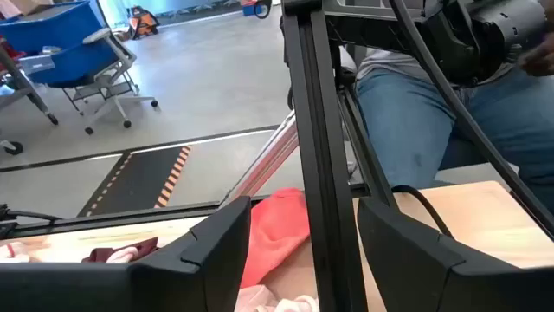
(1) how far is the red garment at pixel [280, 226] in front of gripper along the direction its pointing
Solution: 128 millimeters
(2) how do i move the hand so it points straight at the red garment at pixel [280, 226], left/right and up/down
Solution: 10 millimeters left, 94 millimeters down
